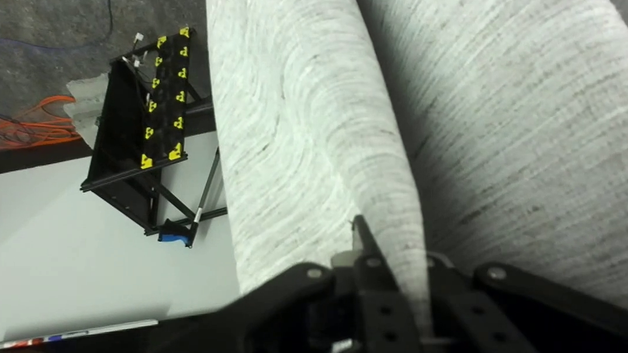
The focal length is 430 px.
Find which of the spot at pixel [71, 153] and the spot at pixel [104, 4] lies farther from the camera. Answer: The spot at pixel [71, 153]
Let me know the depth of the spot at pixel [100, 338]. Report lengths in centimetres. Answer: 144 centimetres
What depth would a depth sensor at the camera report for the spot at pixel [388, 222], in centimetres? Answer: 14 centimetres
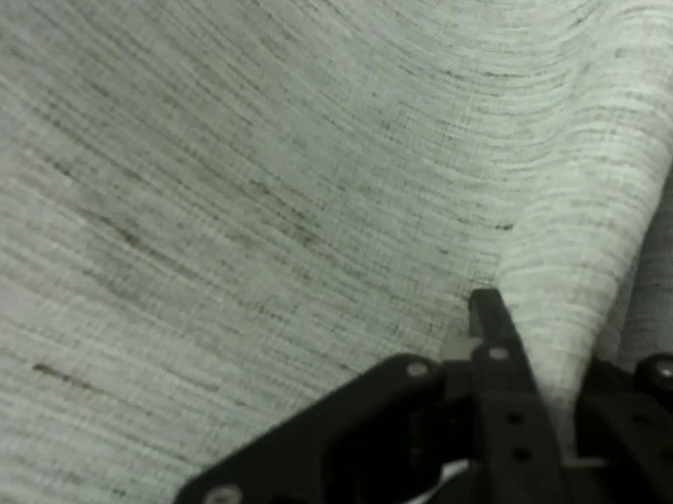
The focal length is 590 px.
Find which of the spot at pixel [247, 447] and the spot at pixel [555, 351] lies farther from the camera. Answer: The spot at pixel [555, 351]
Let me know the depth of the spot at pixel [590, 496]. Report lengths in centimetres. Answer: 9 centimetres
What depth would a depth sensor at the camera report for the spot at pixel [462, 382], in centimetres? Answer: 12 centimetres
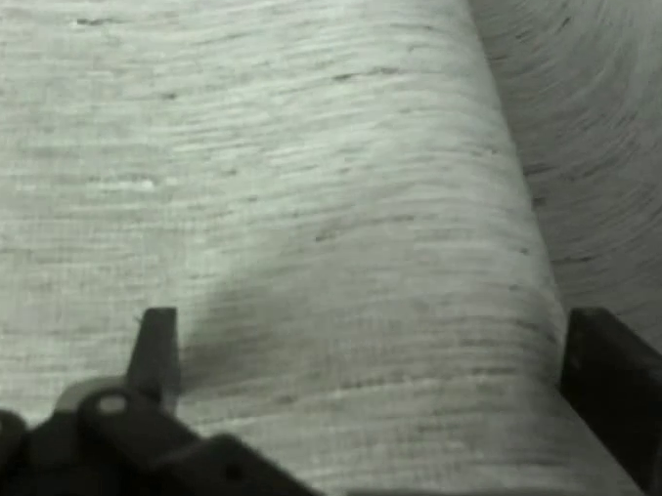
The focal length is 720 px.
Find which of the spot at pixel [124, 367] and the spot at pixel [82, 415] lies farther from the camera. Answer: The spot at pixel [124, 367]
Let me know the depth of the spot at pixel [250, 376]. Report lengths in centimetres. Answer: 16 centimetres
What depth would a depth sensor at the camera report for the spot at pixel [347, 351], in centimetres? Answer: 17 centimetres
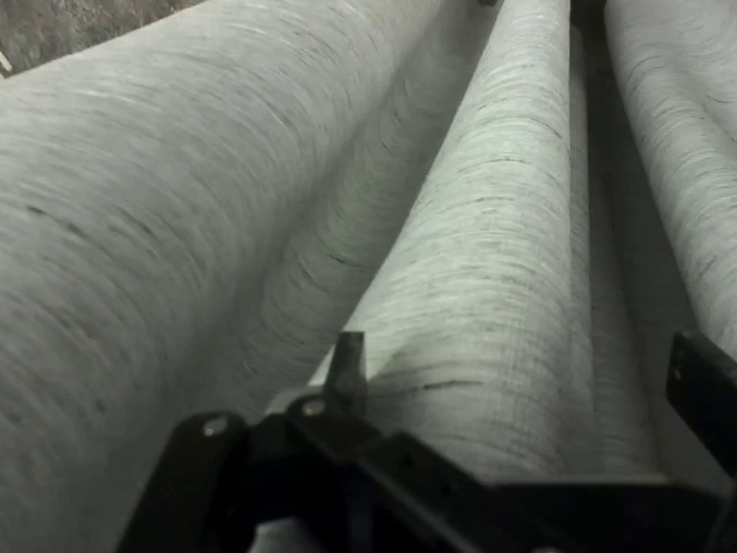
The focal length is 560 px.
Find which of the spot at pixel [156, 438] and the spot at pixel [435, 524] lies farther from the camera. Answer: The spot at pixel [156, 438]
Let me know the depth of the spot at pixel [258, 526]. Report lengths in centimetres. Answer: 12 centimetres
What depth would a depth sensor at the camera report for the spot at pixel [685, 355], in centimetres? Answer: 14 centimetres
